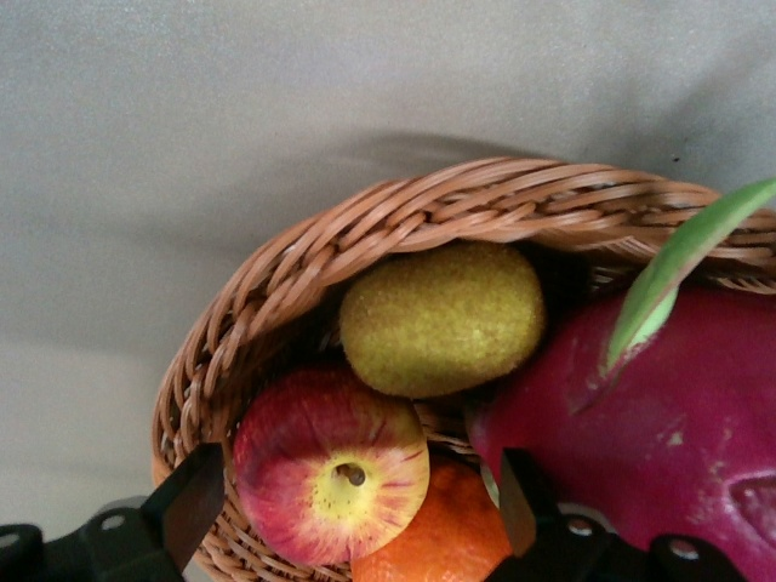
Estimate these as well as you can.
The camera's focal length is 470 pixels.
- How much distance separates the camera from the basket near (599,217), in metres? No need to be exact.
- It's about 0.12m away.
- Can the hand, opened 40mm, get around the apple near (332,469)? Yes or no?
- no
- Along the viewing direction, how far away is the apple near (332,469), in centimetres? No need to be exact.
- Estimated at 15cm.
